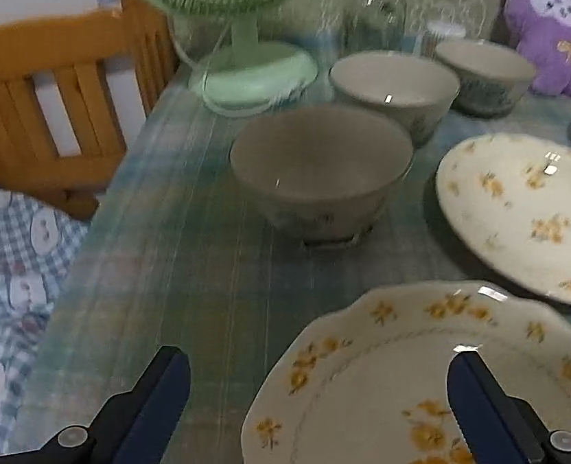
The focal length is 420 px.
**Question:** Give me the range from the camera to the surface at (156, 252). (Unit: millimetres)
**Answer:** 324

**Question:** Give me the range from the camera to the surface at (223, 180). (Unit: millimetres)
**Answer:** 385

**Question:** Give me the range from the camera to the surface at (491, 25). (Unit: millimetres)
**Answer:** 584

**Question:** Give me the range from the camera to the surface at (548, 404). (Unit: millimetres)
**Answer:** 196

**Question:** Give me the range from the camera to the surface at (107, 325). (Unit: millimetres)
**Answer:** 276

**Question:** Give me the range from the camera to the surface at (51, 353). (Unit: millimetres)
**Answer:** 259

